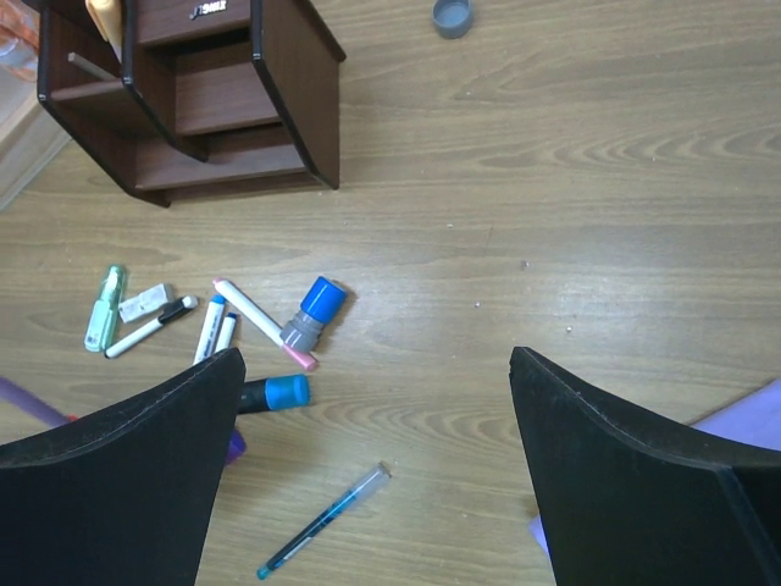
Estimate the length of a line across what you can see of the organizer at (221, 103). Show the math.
Physical size ≈ 22.3 cm
Edge pixels: (42, 103), (338, 103)
Apparent size = 338 - 42 = 296 px
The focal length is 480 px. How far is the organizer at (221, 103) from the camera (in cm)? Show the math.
Depth = focal length × physical size / apparent size = 480 × 22.3 / 296 = 36.2 cm
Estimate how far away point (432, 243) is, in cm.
39.5
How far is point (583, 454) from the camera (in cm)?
9.1
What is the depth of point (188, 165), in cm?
41.1
